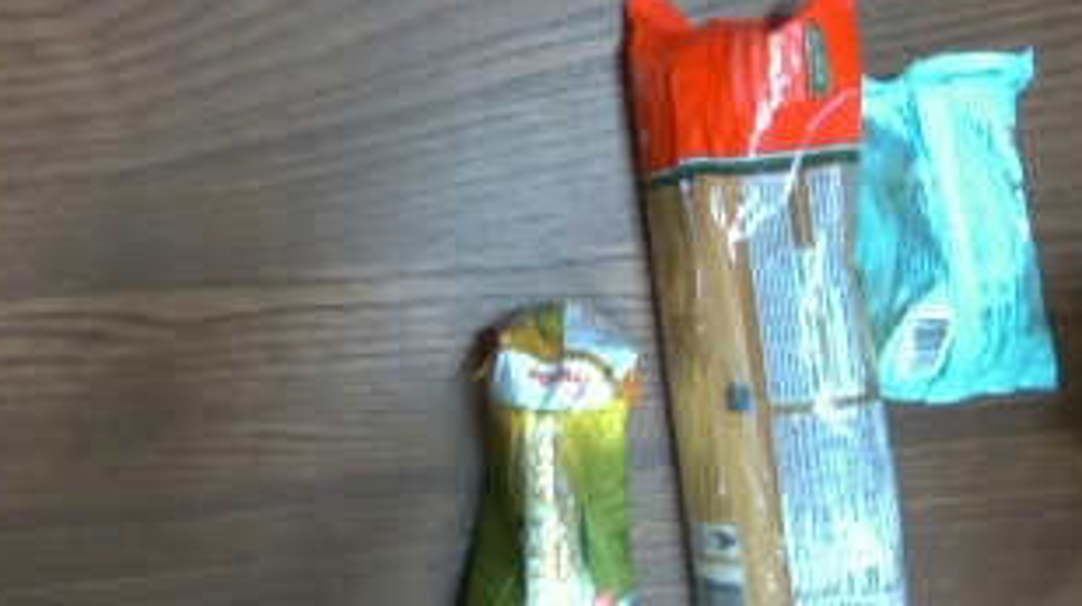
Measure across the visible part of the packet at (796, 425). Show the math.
Actual size ≈ 6.9 cm
Edges: (678, 439), (883, 415)
Apparent size = √((883 - 678)² + (439 - 415)²) = 206 px
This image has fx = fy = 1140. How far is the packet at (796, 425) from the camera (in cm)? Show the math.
Depth = focal length · actual size / apparent size = 1140 · 6.9 / 206 = 38.2 cm
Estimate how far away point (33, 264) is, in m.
0.39
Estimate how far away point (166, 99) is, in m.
0.39
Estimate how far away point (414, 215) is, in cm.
40.4
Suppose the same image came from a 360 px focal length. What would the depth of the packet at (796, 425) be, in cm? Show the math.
Depth = focal length · actual size / apparent size = 360 · 6.9 / 206 = 12.1 cm
